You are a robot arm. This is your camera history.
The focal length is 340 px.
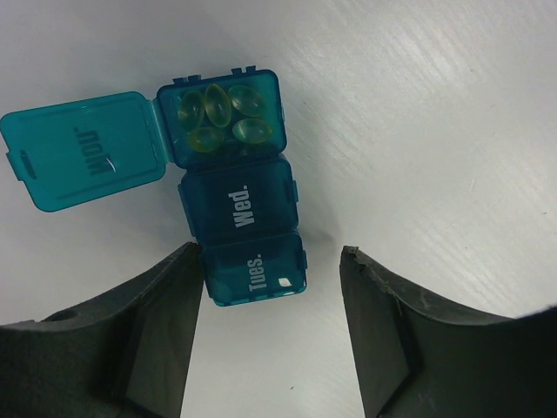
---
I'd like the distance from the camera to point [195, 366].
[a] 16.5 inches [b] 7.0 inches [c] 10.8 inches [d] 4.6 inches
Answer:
[b]
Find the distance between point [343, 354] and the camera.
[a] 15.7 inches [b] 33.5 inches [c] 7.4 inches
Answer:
[c]
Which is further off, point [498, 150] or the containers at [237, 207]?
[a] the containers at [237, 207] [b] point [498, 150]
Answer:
[b]
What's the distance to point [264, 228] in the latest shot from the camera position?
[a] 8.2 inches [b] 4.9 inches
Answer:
[b]
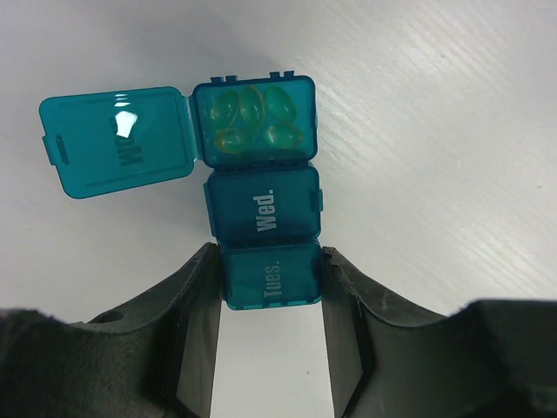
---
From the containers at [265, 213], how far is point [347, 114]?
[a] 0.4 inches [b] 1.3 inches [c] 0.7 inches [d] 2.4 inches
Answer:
[d]
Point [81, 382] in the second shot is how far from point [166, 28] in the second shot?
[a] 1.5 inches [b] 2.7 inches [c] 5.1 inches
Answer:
[c]
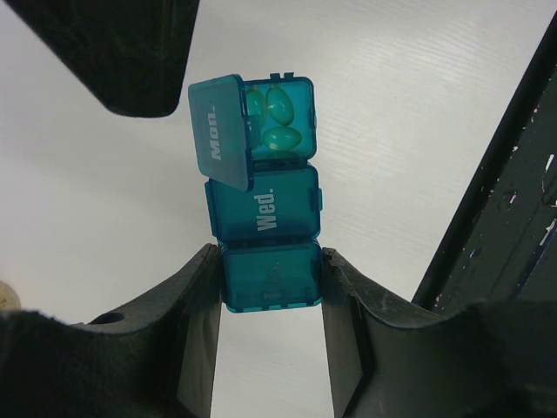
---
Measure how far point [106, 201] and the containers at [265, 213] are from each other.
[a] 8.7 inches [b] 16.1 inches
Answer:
[a]
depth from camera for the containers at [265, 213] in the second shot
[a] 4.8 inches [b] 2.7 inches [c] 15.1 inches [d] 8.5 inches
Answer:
[a]
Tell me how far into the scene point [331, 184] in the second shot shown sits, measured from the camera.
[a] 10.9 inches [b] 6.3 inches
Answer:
[b]
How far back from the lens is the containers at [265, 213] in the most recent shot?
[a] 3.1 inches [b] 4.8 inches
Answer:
[b]
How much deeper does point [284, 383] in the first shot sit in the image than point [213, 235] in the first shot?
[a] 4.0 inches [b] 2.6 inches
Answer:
[b]
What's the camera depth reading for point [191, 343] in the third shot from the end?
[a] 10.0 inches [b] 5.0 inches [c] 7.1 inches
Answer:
[b]
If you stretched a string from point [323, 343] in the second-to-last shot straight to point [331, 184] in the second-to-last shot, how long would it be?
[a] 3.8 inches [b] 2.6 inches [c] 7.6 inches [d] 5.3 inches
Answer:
[a]
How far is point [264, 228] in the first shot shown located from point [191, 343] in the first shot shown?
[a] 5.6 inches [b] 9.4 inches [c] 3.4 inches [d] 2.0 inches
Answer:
[d]
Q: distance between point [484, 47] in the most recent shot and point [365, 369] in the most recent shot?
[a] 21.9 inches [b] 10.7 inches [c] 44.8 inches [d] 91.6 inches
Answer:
[b]
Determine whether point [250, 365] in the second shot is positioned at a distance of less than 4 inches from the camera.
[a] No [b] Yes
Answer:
[a]
